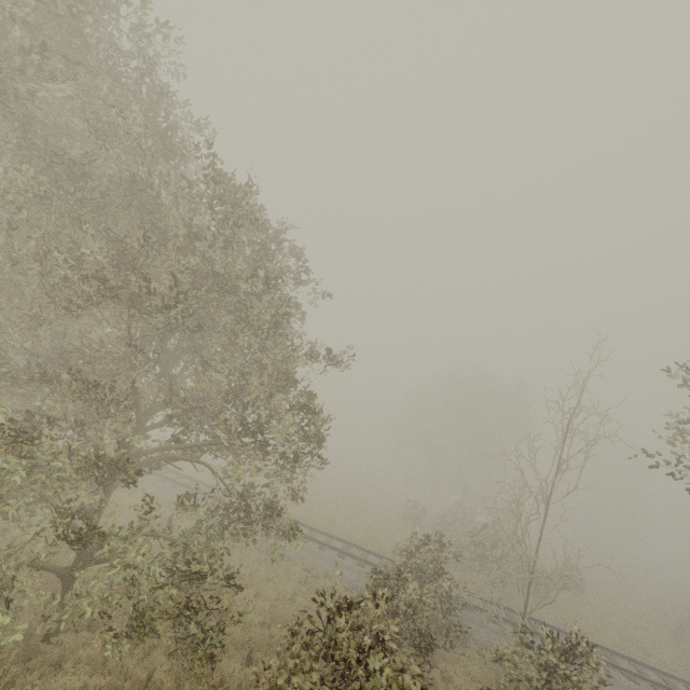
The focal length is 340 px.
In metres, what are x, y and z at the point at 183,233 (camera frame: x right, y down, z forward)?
(-3.11, -2.15, 6.65)

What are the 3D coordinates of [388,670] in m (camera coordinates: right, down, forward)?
(0.71, 5.31, 5.64)

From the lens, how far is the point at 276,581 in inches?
524

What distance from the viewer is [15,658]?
6.92 metres

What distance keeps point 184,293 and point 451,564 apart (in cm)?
2404

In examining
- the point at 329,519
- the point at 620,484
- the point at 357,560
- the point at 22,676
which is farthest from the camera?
the point at 620,484

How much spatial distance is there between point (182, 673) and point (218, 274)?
29.6 feet

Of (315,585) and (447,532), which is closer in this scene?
(315,585)

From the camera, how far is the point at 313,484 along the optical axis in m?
33.1

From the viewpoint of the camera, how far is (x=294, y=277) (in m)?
9.01

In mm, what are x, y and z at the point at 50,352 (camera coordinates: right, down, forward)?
(-7806, 186, 9133)

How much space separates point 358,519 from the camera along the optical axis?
25.1 m

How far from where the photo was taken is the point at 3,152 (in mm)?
6625

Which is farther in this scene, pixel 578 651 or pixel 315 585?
pixel 315 585

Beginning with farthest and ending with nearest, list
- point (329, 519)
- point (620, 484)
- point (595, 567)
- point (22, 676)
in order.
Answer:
point (620, 484) → point (595, 567) → point (329, 519) → point (22, 676)

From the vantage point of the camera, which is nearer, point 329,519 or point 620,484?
point 329,519

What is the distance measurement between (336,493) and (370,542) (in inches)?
513

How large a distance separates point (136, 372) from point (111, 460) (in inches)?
71.9

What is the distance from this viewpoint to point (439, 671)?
35.8 feet
